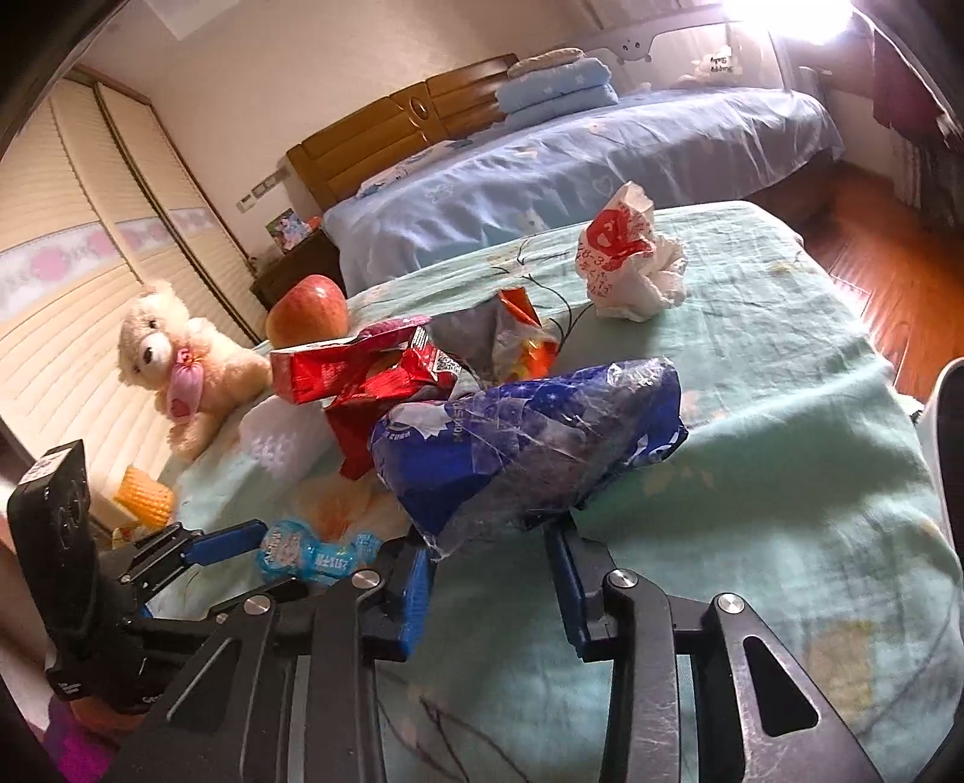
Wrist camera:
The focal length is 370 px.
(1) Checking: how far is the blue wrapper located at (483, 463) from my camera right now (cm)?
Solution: approximately 9.6 centimeters
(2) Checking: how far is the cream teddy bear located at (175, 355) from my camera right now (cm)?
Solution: approximately 31.4 centimeters
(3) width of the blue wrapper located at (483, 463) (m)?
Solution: approximately 0.039 meters
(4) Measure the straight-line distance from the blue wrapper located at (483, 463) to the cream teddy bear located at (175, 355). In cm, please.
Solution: approximately 43.3 centimeters
